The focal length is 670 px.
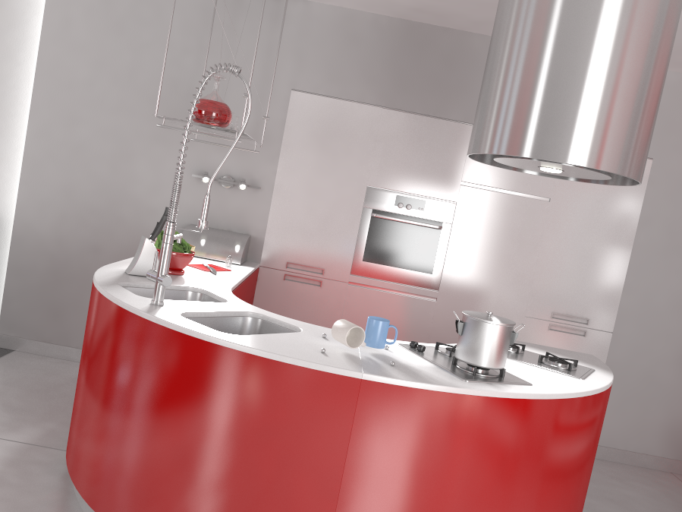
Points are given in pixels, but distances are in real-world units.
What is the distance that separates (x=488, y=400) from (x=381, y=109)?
104 inches

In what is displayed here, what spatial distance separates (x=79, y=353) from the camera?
4477 millimetres

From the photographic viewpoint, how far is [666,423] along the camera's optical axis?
15.0 ft

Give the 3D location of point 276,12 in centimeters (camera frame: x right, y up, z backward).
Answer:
(-41, 156, -432)

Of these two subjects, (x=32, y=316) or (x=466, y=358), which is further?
(x=32, y=316)

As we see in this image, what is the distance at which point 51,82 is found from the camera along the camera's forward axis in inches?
171

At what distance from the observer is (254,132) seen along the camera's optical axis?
14.4 ft

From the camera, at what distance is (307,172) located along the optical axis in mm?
4410

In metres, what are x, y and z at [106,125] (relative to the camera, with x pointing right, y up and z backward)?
(-1.53, 0.85, -4.37)

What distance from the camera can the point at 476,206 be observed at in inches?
175

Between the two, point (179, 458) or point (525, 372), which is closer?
point (179, 458)

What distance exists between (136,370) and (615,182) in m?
1.97

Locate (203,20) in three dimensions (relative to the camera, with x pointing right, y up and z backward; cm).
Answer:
(-88, 151, -432)

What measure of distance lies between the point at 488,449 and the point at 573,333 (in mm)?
2560

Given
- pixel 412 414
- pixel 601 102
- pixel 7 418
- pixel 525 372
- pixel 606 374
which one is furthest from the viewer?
pixel 7 418

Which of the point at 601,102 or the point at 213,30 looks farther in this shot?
the point at 213,30

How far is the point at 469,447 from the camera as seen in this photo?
2.17 m

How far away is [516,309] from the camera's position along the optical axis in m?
4.50

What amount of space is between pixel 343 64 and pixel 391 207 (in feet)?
3.18

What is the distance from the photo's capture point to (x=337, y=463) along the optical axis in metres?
2.10

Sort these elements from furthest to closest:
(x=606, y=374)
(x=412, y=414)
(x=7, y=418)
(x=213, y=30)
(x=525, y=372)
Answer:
(x=213, y=30)
(x=7, y=418)
(x=606, y=374)
(x=525, y=372)
(x=412, y=414)

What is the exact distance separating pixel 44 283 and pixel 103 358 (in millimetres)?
2234

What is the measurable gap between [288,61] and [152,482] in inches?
115
